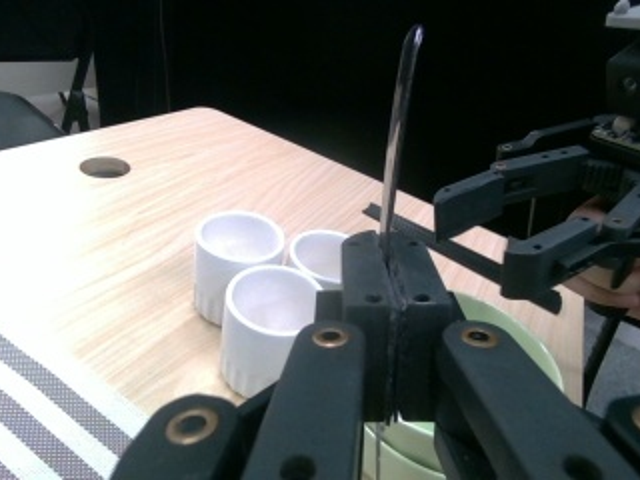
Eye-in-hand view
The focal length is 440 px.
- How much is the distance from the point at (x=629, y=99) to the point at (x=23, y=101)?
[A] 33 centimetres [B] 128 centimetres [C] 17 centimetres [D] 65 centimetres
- B
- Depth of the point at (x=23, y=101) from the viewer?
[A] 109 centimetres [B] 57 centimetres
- A
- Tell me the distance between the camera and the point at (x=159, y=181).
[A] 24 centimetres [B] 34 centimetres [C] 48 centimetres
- C
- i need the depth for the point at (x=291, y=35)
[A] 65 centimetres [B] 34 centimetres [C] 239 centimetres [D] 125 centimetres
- D
